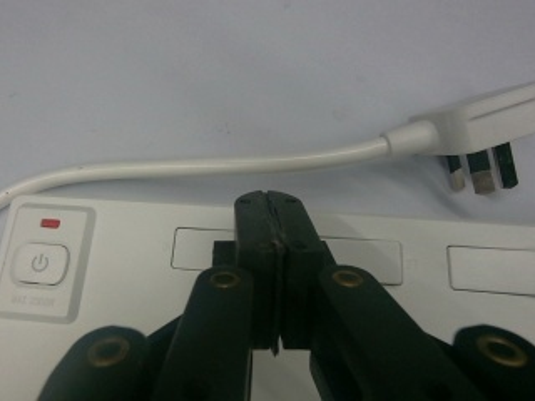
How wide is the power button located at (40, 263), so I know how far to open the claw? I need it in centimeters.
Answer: Roughly 1.3 cm.
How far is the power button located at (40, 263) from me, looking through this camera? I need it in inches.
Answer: Roughly 4.8 in.
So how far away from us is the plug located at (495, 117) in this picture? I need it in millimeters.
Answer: Somewhere near 116 mm.
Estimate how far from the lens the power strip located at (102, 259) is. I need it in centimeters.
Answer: It's roughly 12.2 cm from the lens.
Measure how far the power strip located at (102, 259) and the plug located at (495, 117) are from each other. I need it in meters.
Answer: Approximately 0.137 m.
